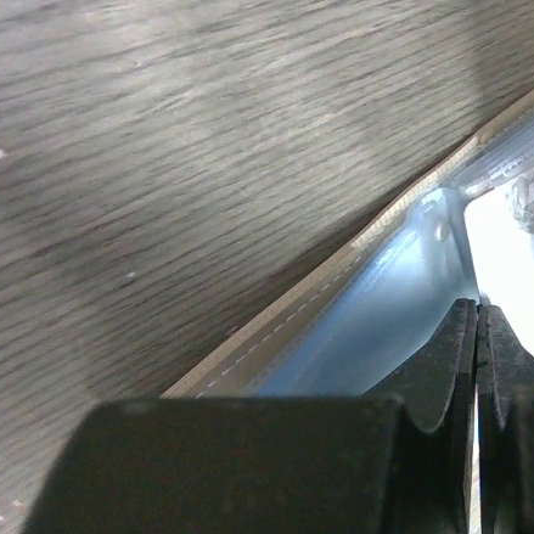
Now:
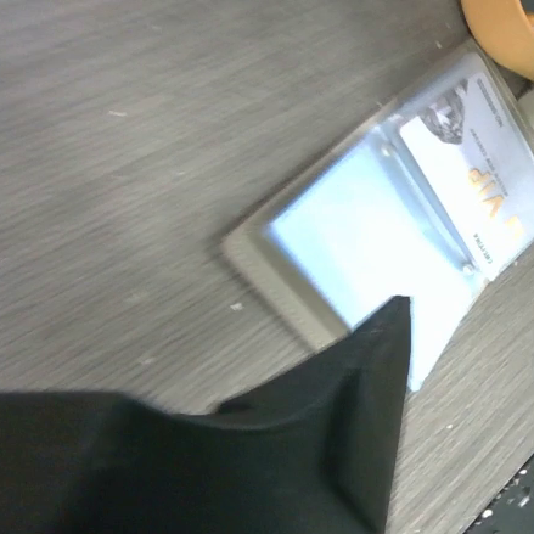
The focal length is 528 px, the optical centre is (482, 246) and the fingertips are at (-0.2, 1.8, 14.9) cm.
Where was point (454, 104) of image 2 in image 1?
out of view
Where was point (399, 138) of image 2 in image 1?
[462, 218]
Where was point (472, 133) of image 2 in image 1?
out of view
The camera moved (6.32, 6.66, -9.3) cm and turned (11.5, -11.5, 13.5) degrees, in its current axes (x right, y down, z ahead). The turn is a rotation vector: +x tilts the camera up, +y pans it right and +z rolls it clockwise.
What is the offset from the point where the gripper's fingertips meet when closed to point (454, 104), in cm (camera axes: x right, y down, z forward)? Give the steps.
Same point in image 1: out of view, so can't triangulate
Estimated depth ≈ 24.6 cm
Right of the camera = (x - centre x) · depth / focal length = (454 - 482) · 24.6 / 528 = -1.3 cm
Down from the camera = (y - centre y) · depth / focal length = (104 - 246) · 24.6 / 528 = -6.6 cm
From the fingertips = (right, down, depth) - fingertips = (-1.3, -6.6, 24.6) - (-0.2, 1.8, 14.9) = (-1.1, -8.4, 9.7) cm
If I closed now, would that point be between the fingertips? no
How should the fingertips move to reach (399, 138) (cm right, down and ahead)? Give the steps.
Same point in image 1: (462, 218)
Lens distortion: small
With the camera's turn undone = (462, 218) rotated by (-11.5, 11.5, -13.5) degrees = (575, 317)
Shift in y = 317 - 138 = 179 px
Pixels from centre = 317 - 246 = 71 px
Depth = (focal length · move down - pixels from centre · move ahead) / shift = (528 · 6.66 - 71 · (-9.3)) / 179 = (3516.48 - (-660.3)) / 179 = 4176.78 / 179 = 23.3 cm
Right of the camera = (x - centre x) · depth / focal length = (399 - 482) · 23.3 / 528 = -3.7 cm
Down from the camera = (y - centre y) · depth / focal length = (138 - 246) · 23.3 / 528 = -4.8 cm
From the fingertips = (right, down, depth) - fingertips = (-3.7, -4.8, 23.3) - (-0.2, 1.8, 14.9) = (-3.5, -6.6, 8.4) cm
If I closed now, would that point be between the fingertips? no
